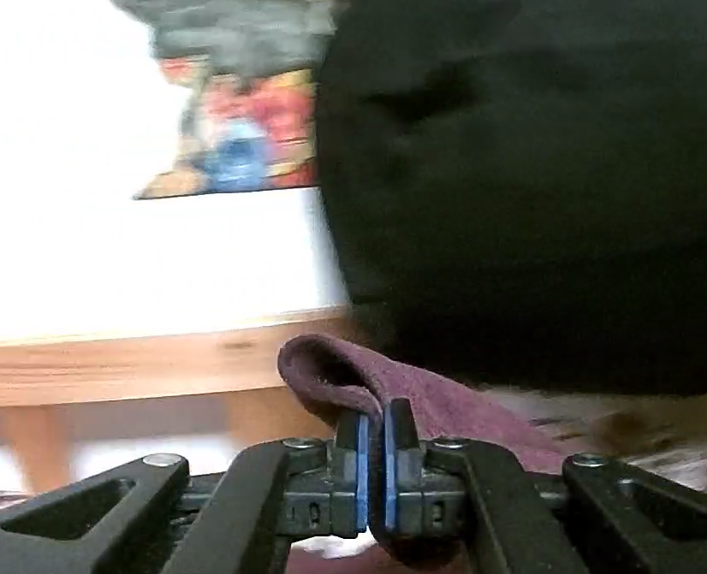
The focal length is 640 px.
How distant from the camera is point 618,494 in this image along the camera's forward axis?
0.08 m

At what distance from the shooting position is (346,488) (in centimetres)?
9.9

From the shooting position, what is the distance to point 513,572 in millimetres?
61

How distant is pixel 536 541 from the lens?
2.66 inches

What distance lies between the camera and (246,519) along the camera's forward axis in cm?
7.4

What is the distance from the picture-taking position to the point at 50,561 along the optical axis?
0.06m

